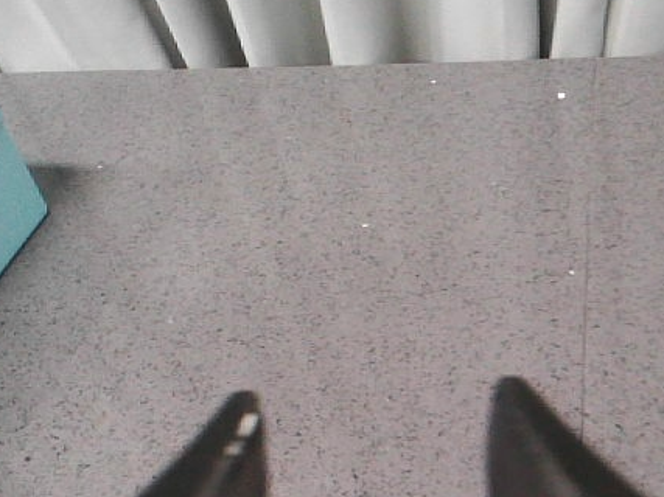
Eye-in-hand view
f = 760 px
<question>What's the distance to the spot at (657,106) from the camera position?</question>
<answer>Looks like 57.0 cm.</answer>
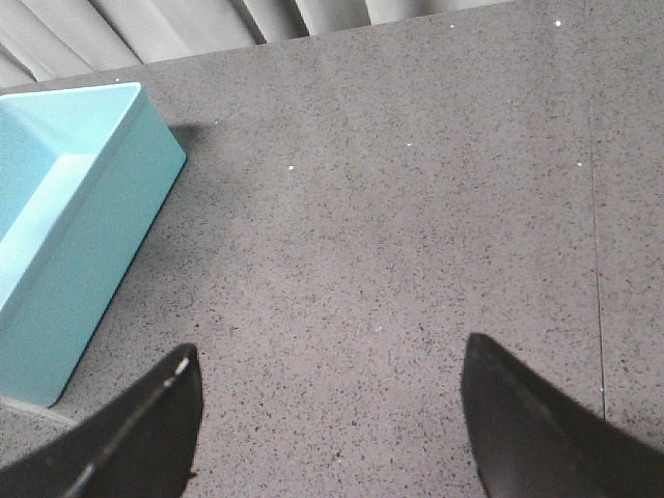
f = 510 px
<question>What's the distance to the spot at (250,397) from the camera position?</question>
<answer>Looks like 40.4 cm.</answer>
